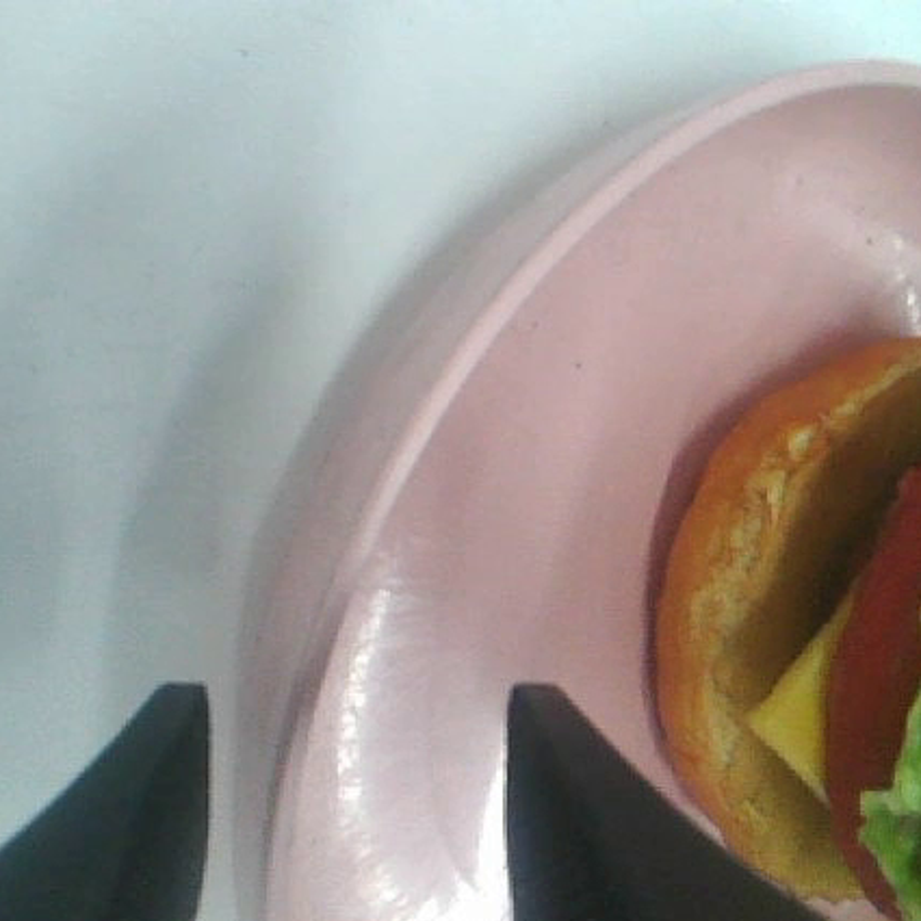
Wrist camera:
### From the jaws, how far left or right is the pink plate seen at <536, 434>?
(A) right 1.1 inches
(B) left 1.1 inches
(A) right 1.1 inches

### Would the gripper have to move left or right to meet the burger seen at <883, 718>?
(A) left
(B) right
(B) right

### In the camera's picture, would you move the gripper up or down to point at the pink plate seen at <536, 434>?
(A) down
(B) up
(B) up

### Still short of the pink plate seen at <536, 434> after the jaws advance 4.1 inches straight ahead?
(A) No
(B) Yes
(A) No

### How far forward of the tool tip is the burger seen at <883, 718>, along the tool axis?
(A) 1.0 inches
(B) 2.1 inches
(A) 1.0 inches

